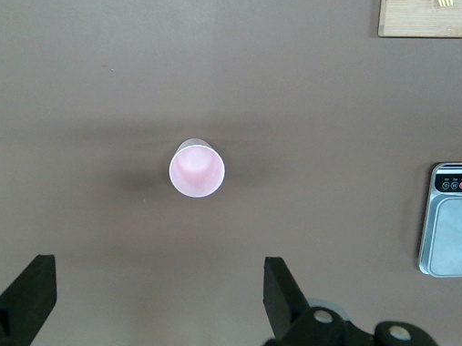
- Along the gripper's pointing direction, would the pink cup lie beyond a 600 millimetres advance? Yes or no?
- No
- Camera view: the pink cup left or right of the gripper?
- Right
